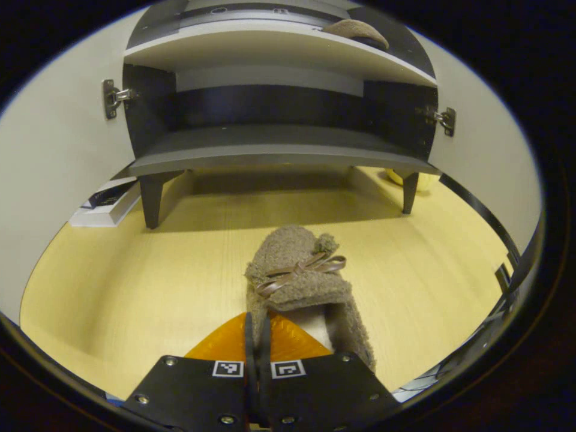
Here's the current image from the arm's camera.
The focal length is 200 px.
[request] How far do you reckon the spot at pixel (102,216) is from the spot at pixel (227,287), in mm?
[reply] 278 millimeters
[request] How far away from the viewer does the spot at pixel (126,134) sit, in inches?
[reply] 6.1 inches
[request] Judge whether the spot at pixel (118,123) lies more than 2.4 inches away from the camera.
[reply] yes
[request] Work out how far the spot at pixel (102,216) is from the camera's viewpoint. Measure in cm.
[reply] 22.3 centimeters
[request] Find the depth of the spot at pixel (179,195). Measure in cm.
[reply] 32.6 centimeters
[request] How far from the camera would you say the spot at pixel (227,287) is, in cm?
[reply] 18.9 centimeters
